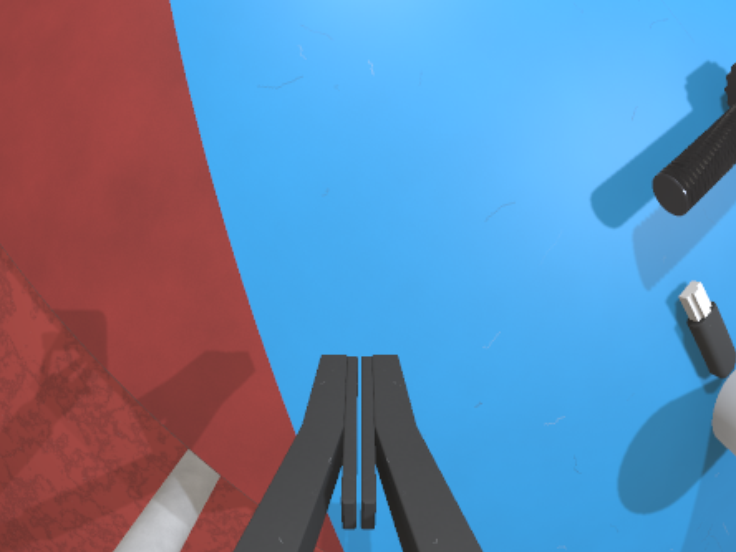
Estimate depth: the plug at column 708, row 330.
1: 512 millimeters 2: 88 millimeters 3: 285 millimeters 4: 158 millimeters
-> 4: 158 millimeters
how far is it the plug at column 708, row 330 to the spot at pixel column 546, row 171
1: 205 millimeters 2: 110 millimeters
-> 2: 110 millimeters
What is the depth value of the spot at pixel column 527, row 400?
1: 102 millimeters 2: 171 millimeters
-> 2: 171 millimeters
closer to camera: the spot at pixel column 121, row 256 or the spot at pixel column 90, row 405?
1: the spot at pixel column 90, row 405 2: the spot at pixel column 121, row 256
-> 2: the spot at pixel column 121, row 256
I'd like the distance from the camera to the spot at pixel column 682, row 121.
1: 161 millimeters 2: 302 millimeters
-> 1: 161 millimeters
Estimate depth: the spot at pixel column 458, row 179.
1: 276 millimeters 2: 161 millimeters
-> 2: 161 millimeters
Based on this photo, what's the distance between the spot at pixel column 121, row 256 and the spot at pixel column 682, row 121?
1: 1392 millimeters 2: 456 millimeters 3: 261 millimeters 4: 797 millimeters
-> 3: 261 millimeters
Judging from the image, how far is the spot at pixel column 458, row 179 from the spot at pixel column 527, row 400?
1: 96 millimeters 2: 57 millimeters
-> 1: 96 millimeters
